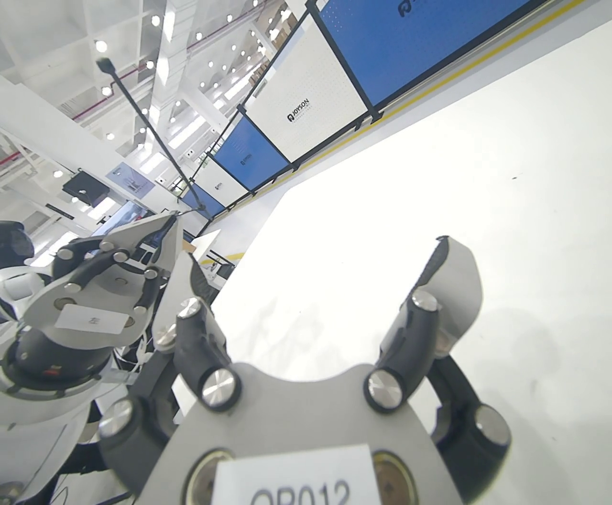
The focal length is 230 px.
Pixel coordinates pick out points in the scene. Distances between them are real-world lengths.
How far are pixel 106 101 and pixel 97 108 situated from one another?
227 mm

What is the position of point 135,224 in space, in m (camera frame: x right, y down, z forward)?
(-0.135, -0.013, 0.163)

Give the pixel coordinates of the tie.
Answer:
[142, 119]

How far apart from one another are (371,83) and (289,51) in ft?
2.771

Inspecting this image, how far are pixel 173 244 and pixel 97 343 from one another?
101 millimetres

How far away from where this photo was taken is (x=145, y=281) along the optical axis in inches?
6.59

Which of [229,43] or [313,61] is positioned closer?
[313,61]

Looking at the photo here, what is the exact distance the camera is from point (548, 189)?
18.4 centimetres

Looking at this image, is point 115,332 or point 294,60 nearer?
point 115,332

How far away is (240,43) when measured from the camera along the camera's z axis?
5228 millimetres

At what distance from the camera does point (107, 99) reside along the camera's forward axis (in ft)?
14.012

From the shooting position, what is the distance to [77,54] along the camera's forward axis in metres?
3.446

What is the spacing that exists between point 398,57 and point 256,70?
15.983 ft

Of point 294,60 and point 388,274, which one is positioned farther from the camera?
point 294,60

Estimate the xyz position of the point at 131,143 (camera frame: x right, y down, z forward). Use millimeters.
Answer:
(-4153, -2264, 4926)

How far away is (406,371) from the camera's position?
0.064m

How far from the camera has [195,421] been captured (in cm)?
5.2

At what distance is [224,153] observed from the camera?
3415mm
